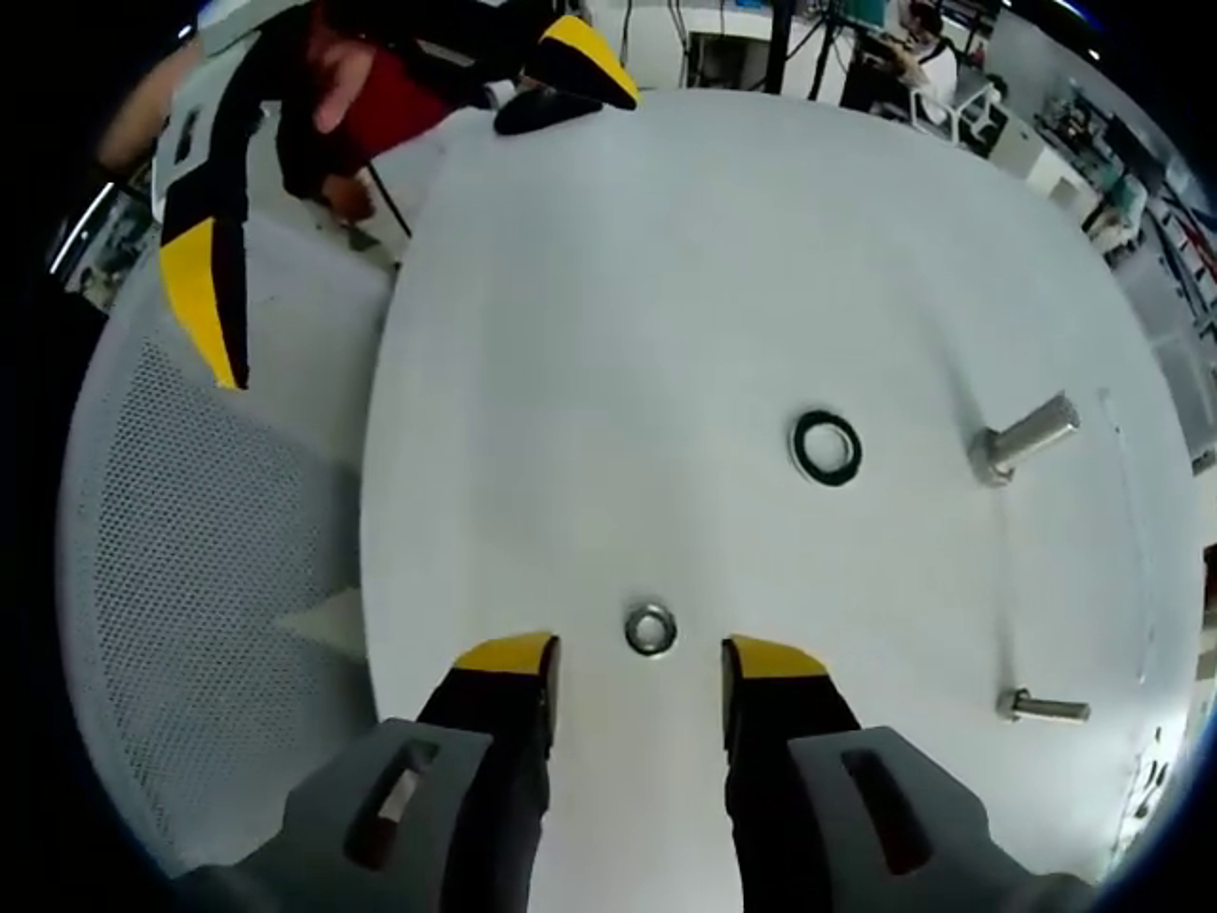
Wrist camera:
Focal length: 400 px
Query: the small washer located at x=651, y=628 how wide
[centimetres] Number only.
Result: 1.8
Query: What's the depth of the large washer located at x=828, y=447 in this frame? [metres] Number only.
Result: 0.149
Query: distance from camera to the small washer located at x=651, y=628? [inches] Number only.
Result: 5.2
